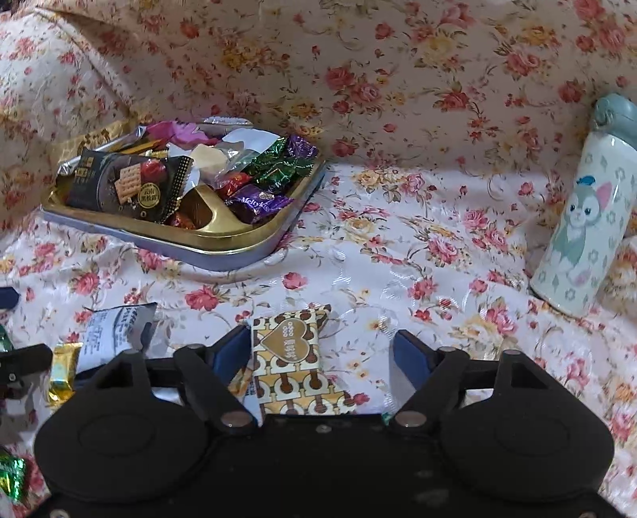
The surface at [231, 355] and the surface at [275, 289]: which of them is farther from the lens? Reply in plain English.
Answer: Ranking the surface at [231, 355] and the surface at [275, 289] by depth, the farther comes out as the surface at [275, 289].
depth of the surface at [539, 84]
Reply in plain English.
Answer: The surface at [539, 84] has a depth from the camera of 6.7 inches.
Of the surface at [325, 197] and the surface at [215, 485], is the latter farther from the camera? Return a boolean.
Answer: False
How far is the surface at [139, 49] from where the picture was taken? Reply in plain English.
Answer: In camera coordinates, the surface at [139, 49] has a depth of 10.3 inches.
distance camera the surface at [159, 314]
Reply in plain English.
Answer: The z-distance from the camera to the surface at [159, 314] is 6.5 inches.
